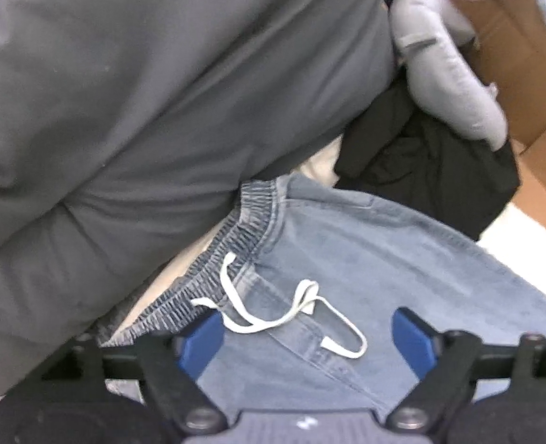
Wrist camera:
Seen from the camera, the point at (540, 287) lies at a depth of 0.465 meters.
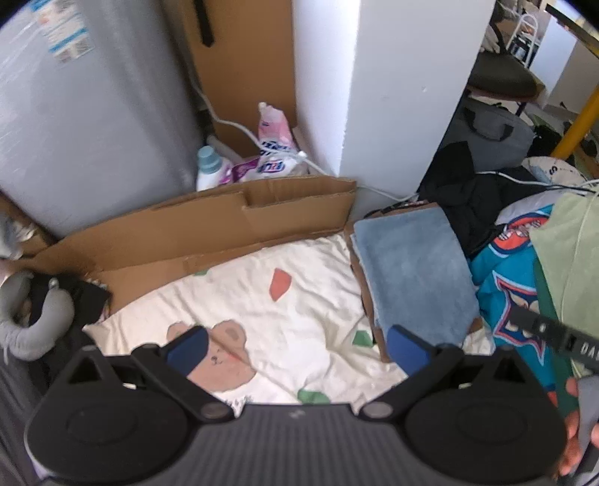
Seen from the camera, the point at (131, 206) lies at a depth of 0.554 meters.
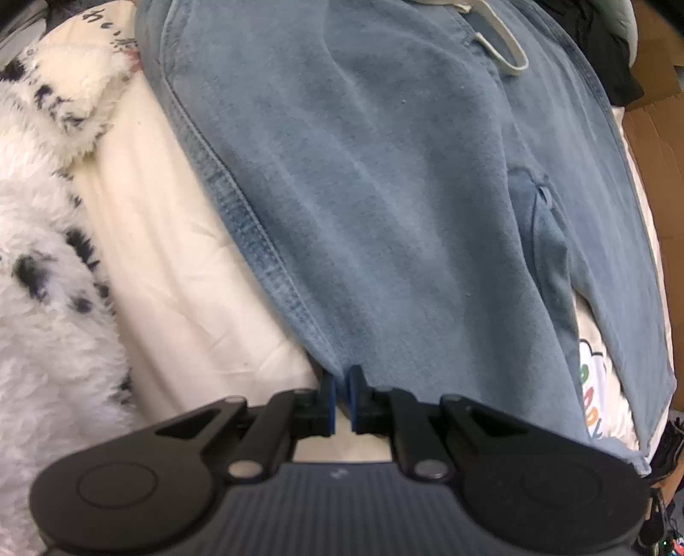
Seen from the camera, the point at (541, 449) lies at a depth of 0.057 meters.
